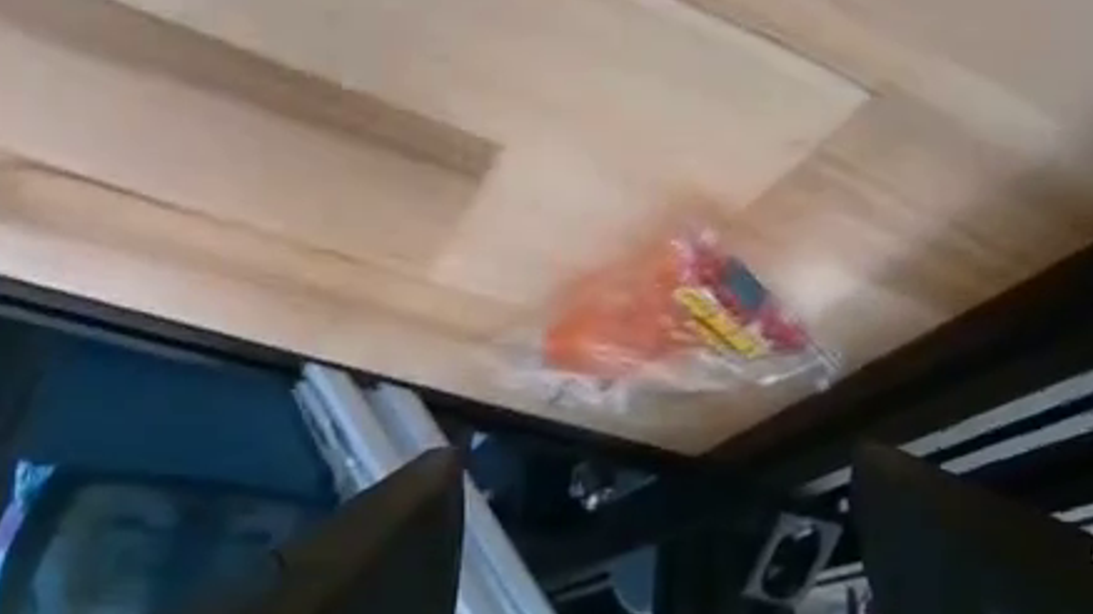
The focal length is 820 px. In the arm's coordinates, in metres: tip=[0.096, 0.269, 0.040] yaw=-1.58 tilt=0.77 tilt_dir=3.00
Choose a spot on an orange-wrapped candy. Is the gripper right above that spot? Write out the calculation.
Orange-wrapped candy: pixel (675, 320)
Going straight down, the gripper lands at: (697, 250)
Error right in the picture ~ -0.002 m
Error up in the picture ~ -0.021 m
Picture right, in the arm's axes = (cos(yaw), sin(yaw)) = (cos(-1.58), sin(-1.58)) = (-0.009, -1.000)
Picture up, in the arm's axes = (-sin(yaw), cos(yaw)) = (1.000, -0.009)
Move = error right * picture right + error up * picture up = -0.002 * (-0.009, -1.000) + (-0.021) * (1.000, -0.009) = (-0.021, 0.002) m
Goal = tip + move = (0.096, 0.269) + (-0.021, 0.002) = (0.075, 0.271) m
Length of the move = sqrt((-0.021)**2 + 0.002**2) = 0.021 m
Lined up (within 0.02 m)? 0.021 >= 0.02, so no
